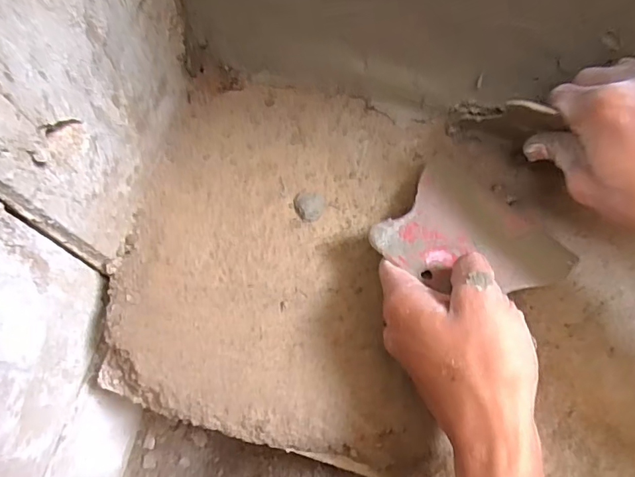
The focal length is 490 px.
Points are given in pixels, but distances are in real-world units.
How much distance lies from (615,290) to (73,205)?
1.256 ft

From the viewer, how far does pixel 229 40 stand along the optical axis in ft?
1.27

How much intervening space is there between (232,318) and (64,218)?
12.7 cm

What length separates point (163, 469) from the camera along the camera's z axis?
1.763ft

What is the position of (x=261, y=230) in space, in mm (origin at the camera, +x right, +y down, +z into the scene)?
(-43, -6, 379)

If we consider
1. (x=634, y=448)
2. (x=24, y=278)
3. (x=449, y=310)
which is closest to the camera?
(x=449, y=310)

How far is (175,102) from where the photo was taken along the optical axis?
0.40 metres

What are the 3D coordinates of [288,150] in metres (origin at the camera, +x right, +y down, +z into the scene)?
(-0.024, -0.071, 0.400)

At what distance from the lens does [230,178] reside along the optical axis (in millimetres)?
392

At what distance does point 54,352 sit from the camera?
35.0 cm

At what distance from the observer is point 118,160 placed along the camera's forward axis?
33.8 cm

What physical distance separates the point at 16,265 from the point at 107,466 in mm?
284

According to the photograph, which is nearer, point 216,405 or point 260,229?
point 216,405

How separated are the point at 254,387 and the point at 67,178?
0.18 metres

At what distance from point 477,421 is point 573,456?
0.14 metres

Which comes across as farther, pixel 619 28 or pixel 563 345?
pixel 563 345

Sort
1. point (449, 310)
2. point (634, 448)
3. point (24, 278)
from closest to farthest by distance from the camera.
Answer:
point (449, 310) < point (24, 278) < point (634, 448)

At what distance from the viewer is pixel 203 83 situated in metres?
0.41

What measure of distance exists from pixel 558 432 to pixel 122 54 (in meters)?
0.38

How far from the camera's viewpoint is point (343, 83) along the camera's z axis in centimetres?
39.4

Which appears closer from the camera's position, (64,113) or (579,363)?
(64,113)

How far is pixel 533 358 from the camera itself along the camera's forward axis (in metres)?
0.26

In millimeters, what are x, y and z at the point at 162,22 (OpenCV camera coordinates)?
(-107, -148, 344)
